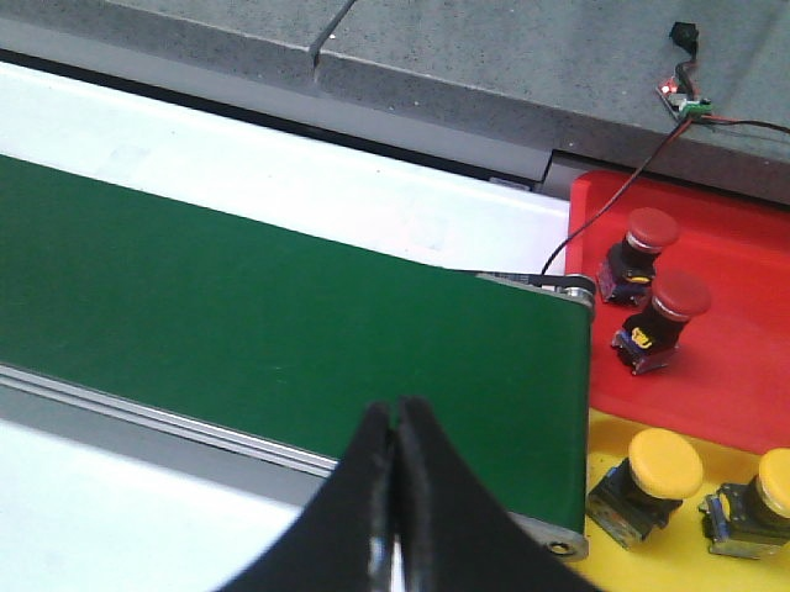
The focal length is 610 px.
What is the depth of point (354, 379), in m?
0.335
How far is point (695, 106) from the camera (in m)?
0.490
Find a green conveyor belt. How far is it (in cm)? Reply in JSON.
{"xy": [215, 317], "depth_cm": 35.2}
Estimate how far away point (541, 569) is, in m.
0.063
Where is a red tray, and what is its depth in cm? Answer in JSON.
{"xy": [722, 391], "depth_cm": 43.4}
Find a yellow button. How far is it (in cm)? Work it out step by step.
Location: (664, 463)
Edge pixels: (631, 463), (701, 463)
Size in the image = 701 - 631 = 70 px
True size ≈ 3.5 cm
Depth = focal length * true size / size in the image = 610 * 3.5 / 70 = 30.5 cm
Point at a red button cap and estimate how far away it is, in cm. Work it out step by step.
Location: (651, 227)
Edge pixels: (629, 216), (677, 240)
Size in the image = sqrt((677 - 629)^2 + (240 - 216)^2) = 54 px
True size ≈ 3.6 cm
Depth = focal length * true size / size in the image = 610 * 3.6 / 54 = 40.7 cm
